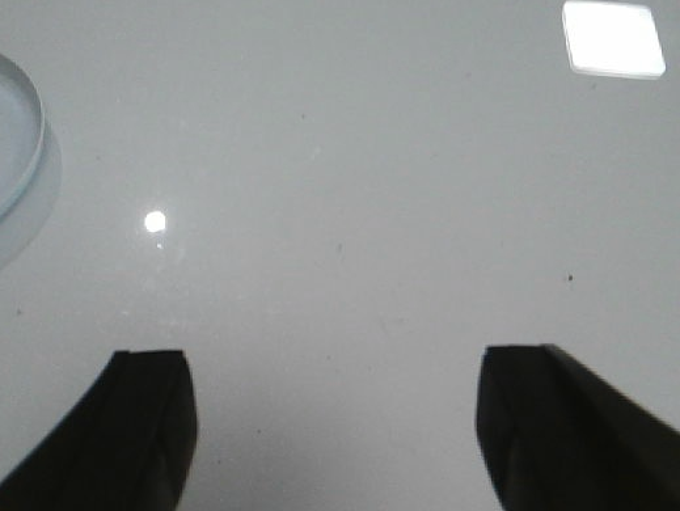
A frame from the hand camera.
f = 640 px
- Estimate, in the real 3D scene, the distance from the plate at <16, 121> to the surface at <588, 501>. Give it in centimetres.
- 47.5 cm
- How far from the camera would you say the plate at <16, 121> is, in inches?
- 18.0 in
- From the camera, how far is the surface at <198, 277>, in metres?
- 0.407 m
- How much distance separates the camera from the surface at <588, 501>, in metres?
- 0.082 m
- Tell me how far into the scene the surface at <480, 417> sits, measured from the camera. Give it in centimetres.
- 11.2 cm
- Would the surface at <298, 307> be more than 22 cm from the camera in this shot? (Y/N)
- Y
